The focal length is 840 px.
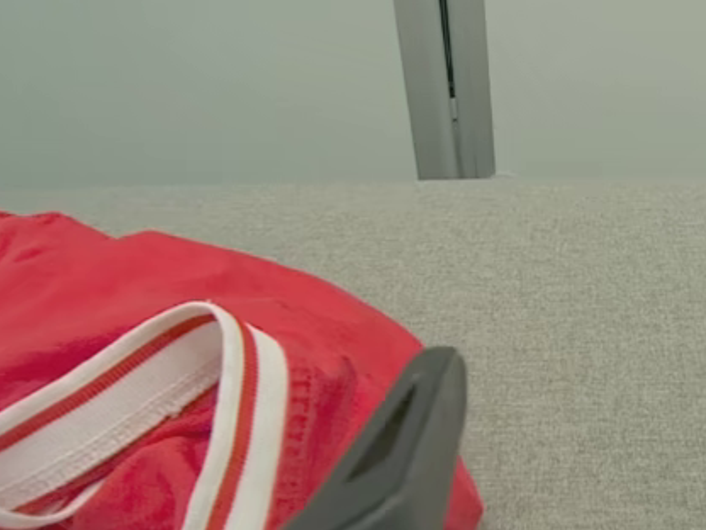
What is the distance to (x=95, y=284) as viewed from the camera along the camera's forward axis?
28.4 cm

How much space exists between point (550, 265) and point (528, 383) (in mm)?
86

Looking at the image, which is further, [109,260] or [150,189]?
[150,189]

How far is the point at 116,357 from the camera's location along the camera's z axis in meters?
0.22

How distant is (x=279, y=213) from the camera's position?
1.479 ft

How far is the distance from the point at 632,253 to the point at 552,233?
42 mm

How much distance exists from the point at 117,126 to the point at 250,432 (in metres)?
0.69

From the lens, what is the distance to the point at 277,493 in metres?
0.19

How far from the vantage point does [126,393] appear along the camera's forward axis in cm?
22.1

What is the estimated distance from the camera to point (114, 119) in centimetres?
83.4

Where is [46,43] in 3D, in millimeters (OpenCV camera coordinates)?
(-251, -188, 813)

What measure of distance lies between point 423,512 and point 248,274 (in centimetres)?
21.9

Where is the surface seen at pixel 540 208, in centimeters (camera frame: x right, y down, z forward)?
(9.4, -3.0, 42.6)

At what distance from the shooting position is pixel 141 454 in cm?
21.7

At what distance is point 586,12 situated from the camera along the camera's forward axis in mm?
696

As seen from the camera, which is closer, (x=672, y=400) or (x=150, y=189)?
(x=672, y=400)

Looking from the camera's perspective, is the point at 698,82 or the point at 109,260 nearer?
the point at 109,260

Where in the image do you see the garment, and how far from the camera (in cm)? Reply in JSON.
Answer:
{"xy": [26, 440], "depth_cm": 21.4}
